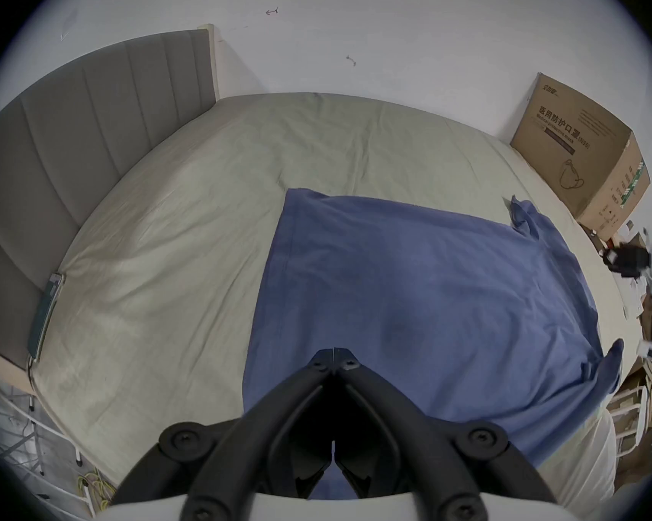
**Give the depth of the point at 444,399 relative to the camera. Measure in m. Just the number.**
0.158

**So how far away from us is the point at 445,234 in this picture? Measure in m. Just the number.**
0.282

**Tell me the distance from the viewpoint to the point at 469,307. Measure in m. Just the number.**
0.216

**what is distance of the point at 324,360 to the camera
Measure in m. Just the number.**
0.095

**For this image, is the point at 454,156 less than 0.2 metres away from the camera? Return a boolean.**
false

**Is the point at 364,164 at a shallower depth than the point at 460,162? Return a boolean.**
true

